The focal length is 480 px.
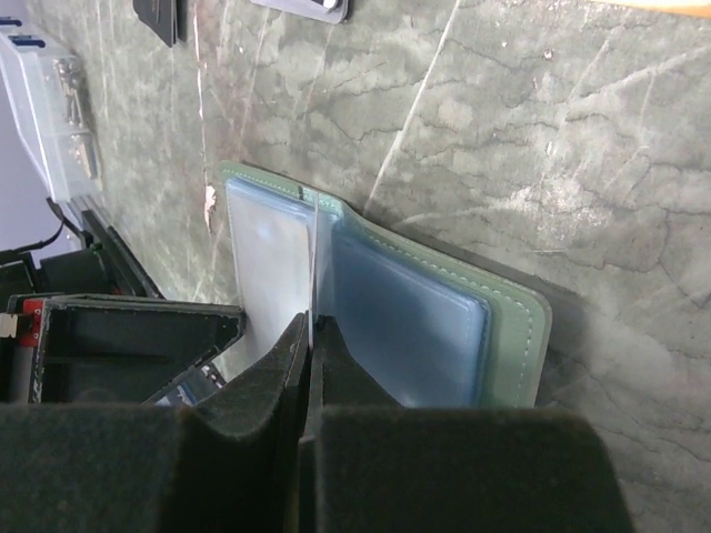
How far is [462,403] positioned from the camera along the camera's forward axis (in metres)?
0.13

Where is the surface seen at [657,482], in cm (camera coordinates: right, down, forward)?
(6.2, 4.5, 10.2)

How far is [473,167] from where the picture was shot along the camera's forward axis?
11.7cm

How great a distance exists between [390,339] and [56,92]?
0.41 meters

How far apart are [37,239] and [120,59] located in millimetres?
526

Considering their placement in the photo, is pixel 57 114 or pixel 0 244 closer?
pixel 57 114

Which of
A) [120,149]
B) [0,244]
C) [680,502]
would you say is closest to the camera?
[680,502]

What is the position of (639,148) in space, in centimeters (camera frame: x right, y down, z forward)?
(5.1, -2.1, 8.8)

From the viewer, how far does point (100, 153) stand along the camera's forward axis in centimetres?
43.2

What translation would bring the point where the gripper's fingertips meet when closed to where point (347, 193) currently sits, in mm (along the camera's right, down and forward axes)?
(10, -42, 9)

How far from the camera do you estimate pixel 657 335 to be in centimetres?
9.4

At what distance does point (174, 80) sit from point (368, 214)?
159 millimetres

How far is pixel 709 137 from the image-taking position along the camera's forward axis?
0.08 metres

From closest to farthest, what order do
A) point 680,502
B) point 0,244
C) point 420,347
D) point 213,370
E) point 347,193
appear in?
point 680,502, point 420,347, point 347,193, point 213,370, point 0,244

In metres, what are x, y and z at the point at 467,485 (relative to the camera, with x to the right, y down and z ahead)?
(0.007, 0.014, 0.030)

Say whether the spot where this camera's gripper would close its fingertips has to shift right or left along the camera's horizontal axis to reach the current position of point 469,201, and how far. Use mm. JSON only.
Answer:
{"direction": "right", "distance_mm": 40}

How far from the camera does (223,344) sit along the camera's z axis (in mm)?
217

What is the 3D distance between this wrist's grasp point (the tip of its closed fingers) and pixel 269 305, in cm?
5.6

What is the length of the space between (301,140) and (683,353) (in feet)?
0.42

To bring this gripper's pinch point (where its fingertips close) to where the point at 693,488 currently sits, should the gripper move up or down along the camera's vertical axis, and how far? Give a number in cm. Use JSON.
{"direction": "down", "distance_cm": 2.5}

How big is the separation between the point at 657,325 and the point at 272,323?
143mm

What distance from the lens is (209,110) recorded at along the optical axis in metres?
0.22

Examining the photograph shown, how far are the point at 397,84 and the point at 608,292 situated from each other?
0.239 feet

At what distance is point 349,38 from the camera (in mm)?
138

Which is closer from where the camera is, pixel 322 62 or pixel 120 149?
pixel 322 62

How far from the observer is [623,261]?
3.75 inches
